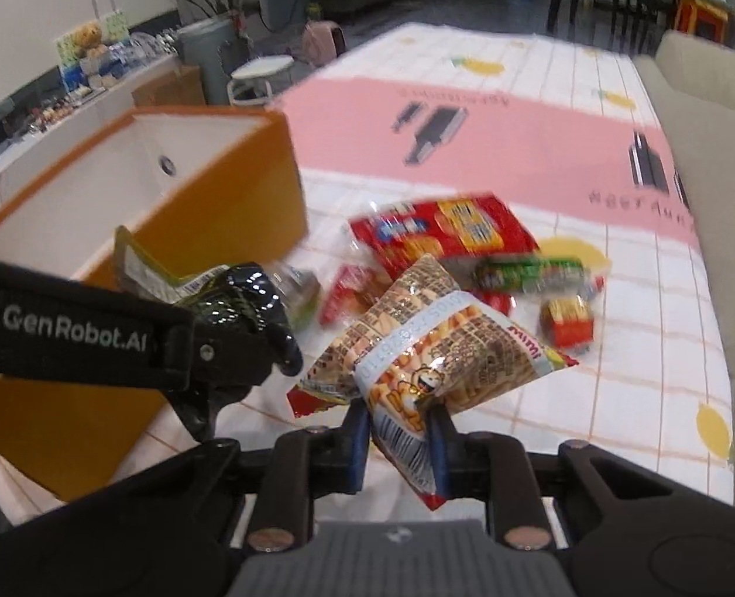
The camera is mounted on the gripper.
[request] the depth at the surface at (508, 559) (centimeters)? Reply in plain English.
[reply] The surface at (508, 559) has a depth from the camera of 4.9 cm.
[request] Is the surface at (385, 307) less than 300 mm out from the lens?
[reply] yes
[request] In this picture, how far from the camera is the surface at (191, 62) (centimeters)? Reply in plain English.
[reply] The distance from the camera to the surface at (191, 62) is 155.2 cm.
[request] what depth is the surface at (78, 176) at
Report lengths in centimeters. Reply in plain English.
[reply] The surface at (78, 176) sits 35.3 cm from the camera.
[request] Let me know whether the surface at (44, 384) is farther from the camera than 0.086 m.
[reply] yes
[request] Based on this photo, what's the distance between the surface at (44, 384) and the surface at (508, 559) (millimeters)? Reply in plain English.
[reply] The distance of the surface at (44, 384) from the surface at (508, 559) is about 233 mm.
